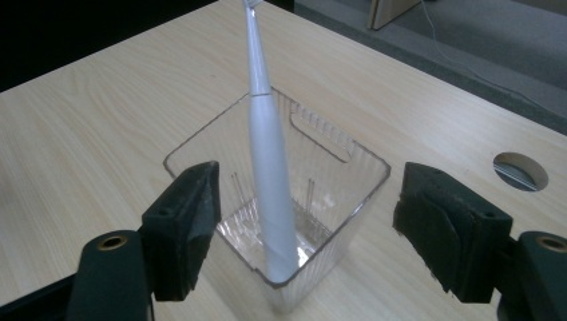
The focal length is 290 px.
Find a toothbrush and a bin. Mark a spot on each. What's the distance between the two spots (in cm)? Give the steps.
Toothbrush: at (268, 166), depth ≈ 19.4 cm
Bin: at (373, 163), depth ≈ 16.8 cm
Difference in the image plane ≈ 6.2 cm
Depth difference = 19.4 − 16.8 = 2.6 cm
Straight-line distance = √(difference in the image plane² + depth difference²) = √(6.2² + 2.6²) = 6.7 cm
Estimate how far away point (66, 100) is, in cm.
38.2
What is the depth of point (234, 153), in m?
0.23
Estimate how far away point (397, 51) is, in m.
1.49
